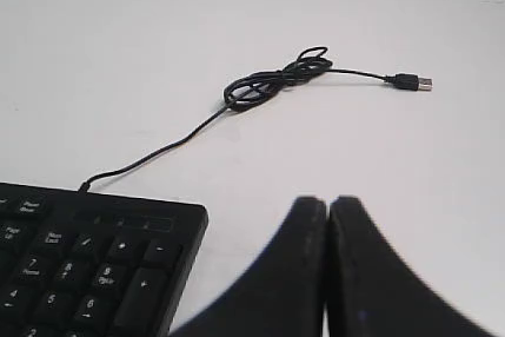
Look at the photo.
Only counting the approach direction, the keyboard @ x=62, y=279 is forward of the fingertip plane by 14.4 centimeters.
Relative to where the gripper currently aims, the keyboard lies 12.7 centimeters to the left and 10.9 centimeters down.
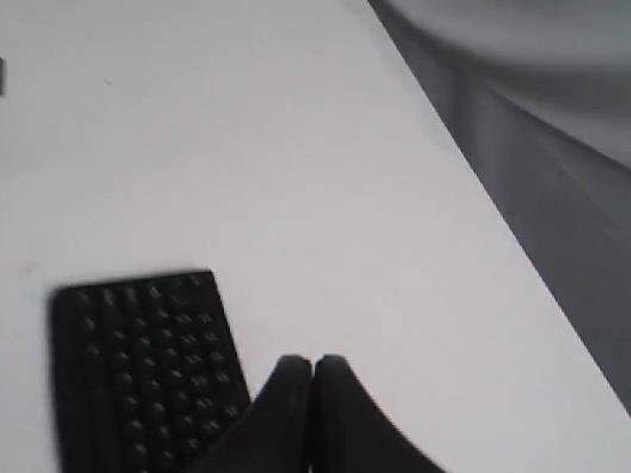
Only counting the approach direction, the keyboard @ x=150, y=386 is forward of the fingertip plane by 31.2 centimeters.
